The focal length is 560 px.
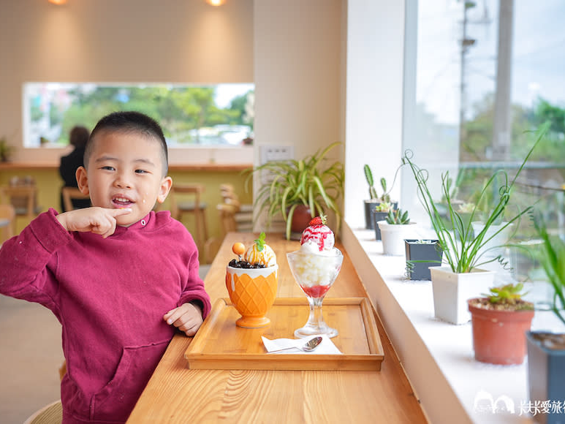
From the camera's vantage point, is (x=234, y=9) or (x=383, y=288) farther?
(x=234, y=9)

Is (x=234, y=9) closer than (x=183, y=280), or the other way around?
(x=183, y=280)

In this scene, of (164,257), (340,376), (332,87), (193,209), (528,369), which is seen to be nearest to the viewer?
(528,369)

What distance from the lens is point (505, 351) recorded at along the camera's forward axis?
80 cm

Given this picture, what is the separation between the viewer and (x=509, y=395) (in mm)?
717

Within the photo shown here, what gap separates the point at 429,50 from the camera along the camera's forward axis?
304cm

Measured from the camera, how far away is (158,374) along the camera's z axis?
3.47 ft

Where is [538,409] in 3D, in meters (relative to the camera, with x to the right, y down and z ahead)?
(0.28, 0.22, 0.63)

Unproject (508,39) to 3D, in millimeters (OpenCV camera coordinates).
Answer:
(2925, -2240, 7361)

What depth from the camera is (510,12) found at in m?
7.24

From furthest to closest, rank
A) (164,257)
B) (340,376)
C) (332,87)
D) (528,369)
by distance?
1. (332,87)
2. (164,257)
3. (340,376)
4. (528,369)

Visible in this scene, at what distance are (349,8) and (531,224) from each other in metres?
1.49

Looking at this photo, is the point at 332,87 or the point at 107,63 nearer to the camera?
the point at 332,87

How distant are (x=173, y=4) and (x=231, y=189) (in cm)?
278

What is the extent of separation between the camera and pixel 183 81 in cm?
714

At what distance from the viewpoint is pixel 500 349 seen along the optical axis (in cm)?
80

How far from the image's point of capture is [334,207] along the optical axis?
2.56 metres

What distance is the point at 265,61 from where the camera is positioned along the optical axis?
108 inches

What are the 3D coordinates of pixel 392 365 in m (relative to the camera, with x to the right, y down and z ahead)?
(0.21, 0.29, 1.08)

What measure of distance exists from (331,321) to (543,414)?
717 millimetres

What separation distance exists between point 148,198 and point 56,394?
2.17 m

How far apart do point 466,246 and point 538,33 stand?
577 cm

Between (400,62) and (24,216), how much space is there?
534cm
